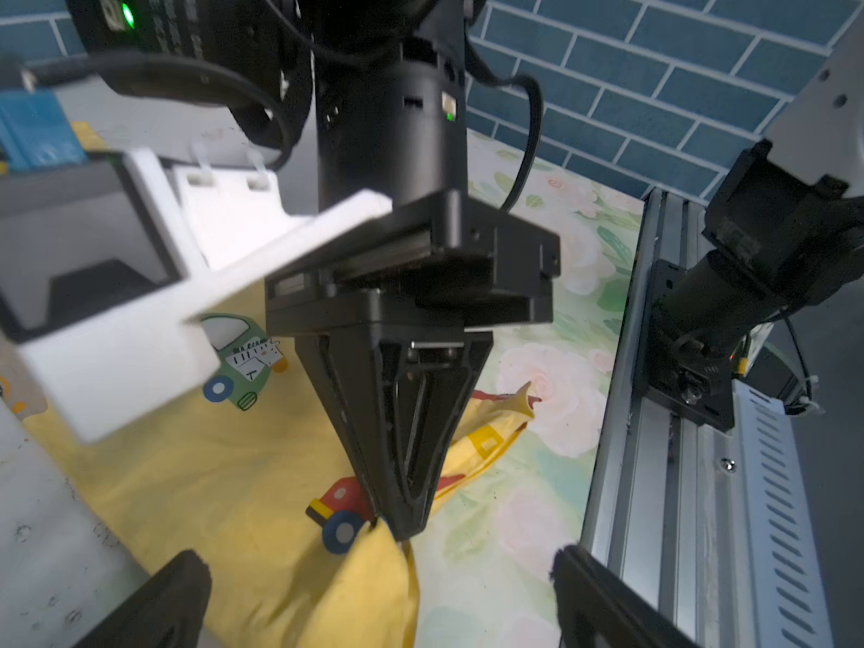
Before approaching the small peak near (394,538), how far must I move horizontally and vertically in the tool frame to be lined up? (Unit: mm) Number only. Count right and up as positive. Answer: 6, -32
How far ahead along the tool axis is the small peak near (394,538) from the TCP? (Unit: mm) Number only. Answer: 27
